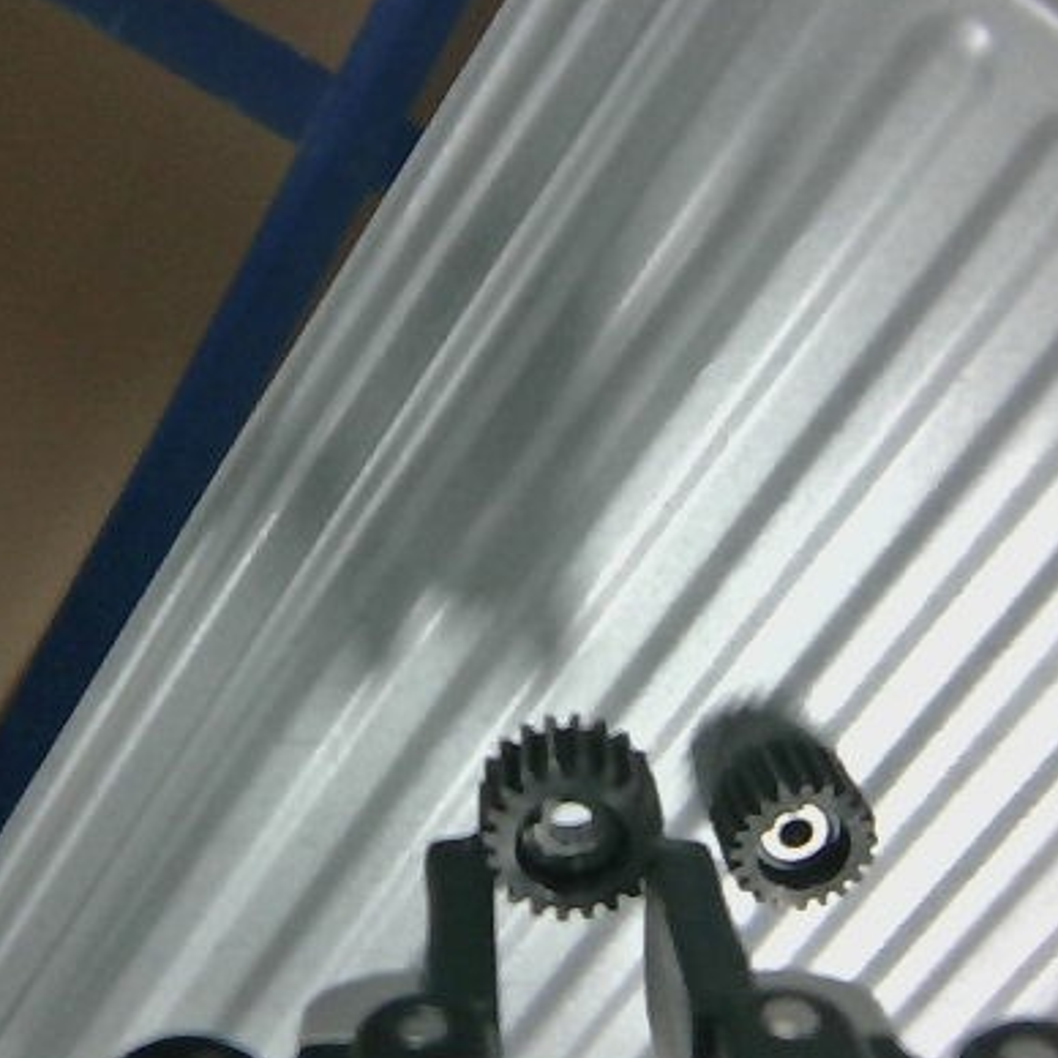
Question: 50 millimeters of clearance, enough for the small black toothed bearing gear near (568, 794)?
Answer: yes

